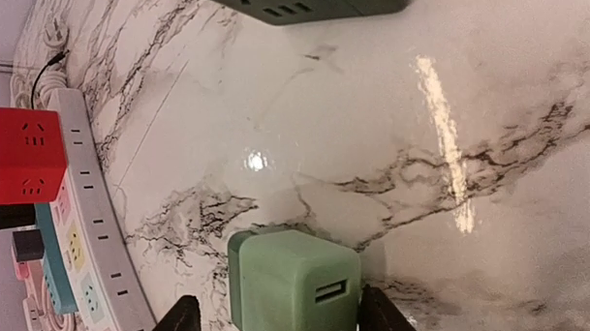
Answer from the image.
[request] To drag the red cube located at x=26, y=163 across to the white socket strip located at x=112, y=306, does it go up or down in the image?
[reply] down
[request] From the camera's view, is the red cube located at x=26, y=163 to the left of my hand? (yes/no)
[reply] yes
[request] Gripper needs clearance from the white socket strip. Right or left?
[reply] right
